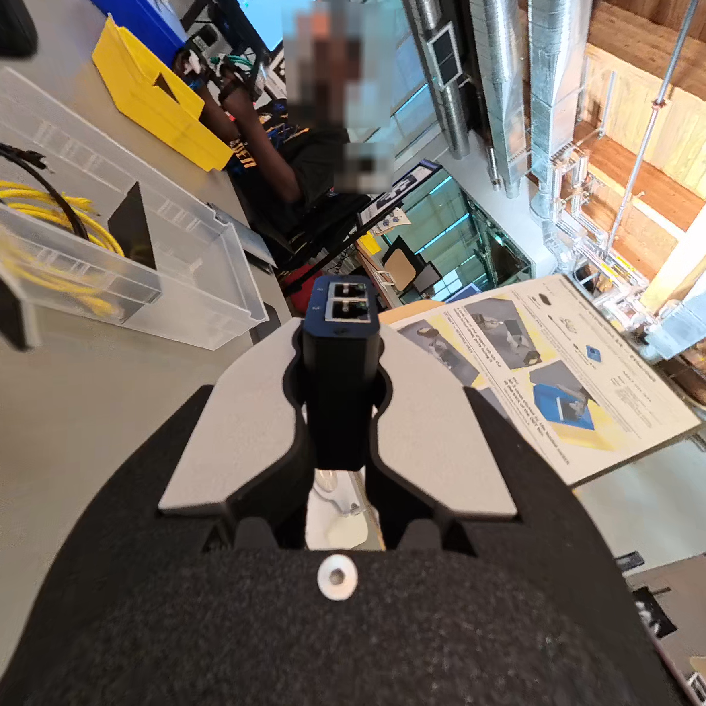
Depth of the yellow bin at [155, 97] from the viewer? Estimated at 71.1 cm.
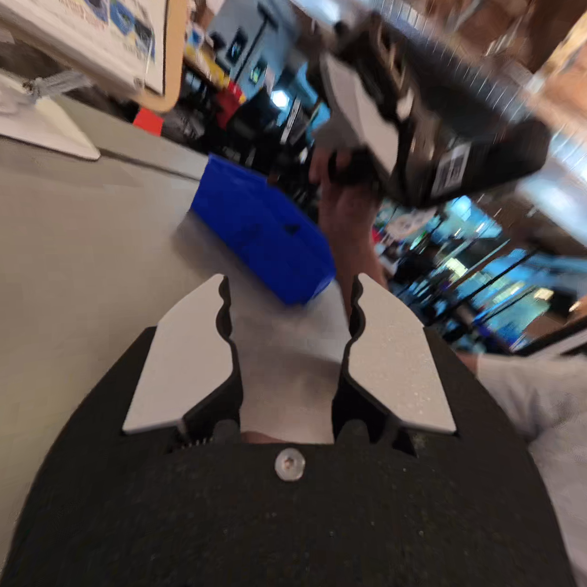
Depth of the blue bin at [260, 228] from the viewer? Estimated at 41.0 cm.
